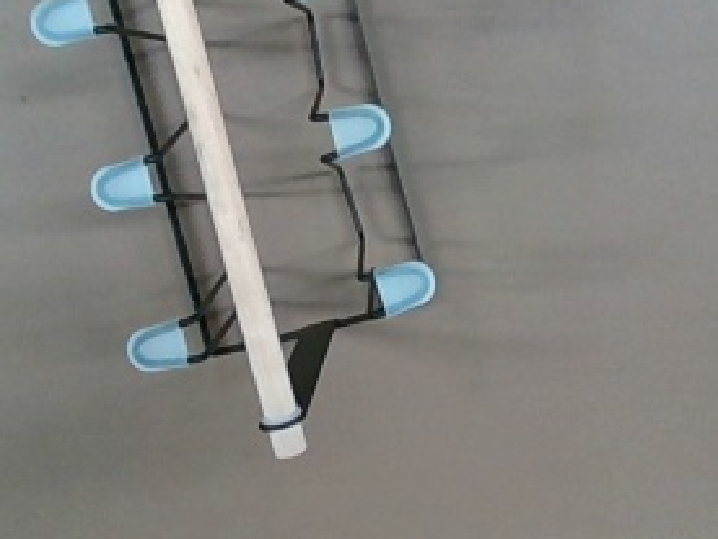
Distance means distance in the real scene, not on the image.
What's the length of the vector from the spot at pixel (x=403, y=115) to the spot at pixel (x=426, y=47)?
1.6 inches

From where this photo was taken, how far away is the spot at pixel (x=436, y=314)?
23.0 inches

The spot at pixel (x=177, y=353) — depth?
21.2 inches

